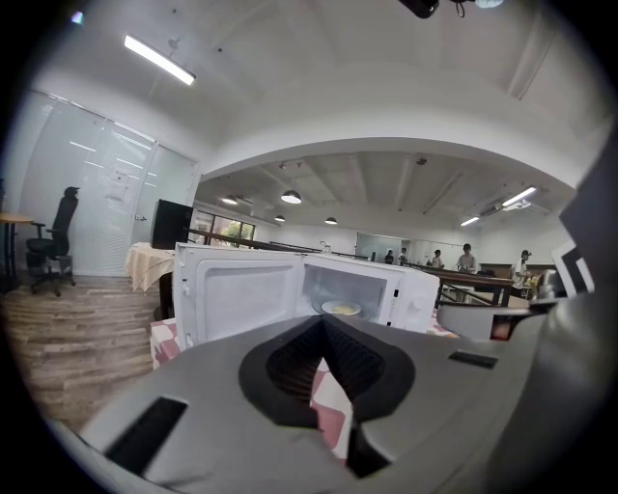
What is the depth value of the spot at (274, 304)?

41.2 cm or so.

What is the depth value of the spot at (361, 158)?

280.1 cm or so.

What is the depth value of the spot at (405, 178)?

296.3 cm or so.

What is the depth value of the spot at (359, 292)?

67.3 cm or so.

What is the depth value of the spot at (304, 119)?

147.3 cm or so.

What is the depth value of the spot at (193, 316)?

20.1 cm or so.

